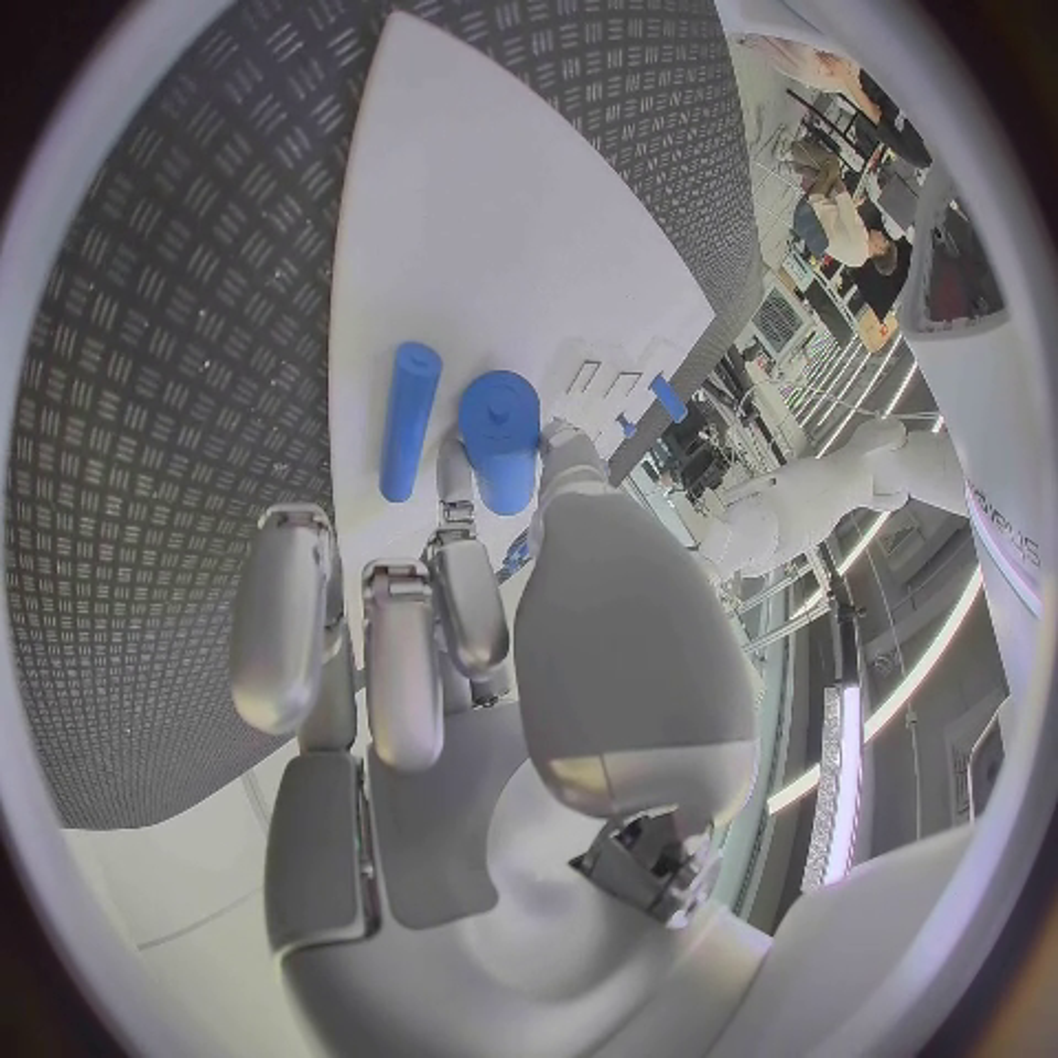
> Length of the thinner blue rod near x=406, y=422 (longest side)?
about 4.9 centimetres
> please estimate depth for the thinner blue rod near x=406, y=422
about 8.7 centimetres
